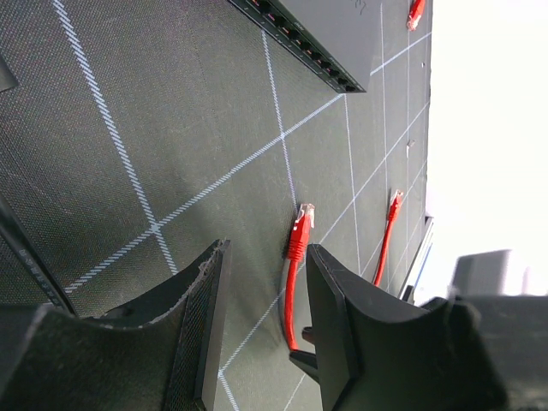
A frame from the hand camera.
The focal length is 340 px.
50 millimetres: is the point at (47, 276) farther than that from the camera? Yes
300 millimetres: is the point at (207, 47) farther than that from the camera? No
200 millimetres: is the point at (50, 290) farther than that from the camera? No
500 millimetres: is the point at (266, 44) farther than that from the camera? No
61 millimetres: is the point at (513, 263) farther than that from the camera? Yes
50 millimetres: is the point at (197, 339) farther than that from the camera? Yes
